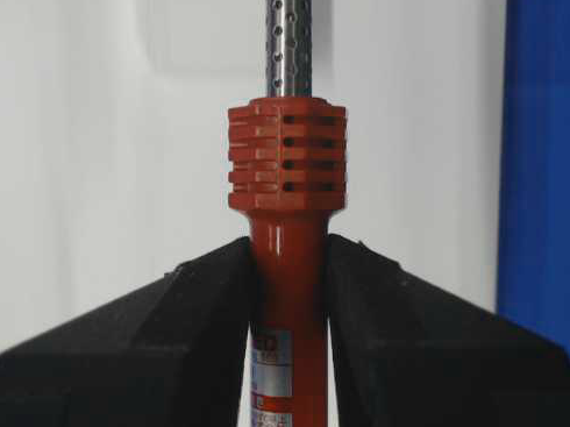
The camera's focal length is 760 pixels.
range to the spot at (x=555, y=94) (cm) ... 30.9
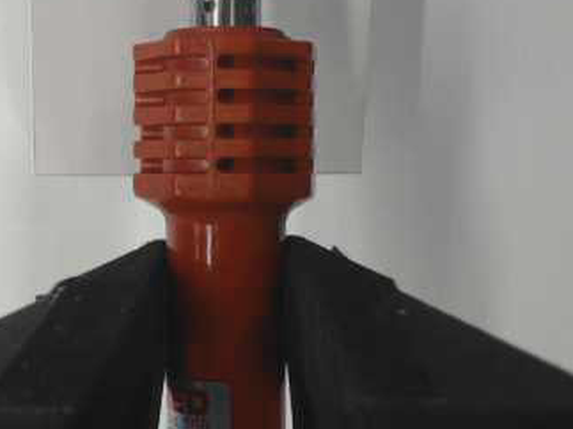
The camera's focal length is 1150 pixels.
range to the spot at (x=359, y=374) (cm) ... 9.6
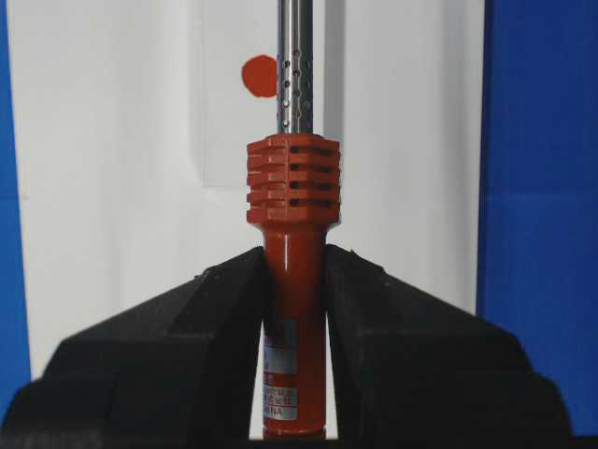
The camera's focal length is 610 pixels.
range to the spot at (x=338, y=35) (cm) ... 28.3
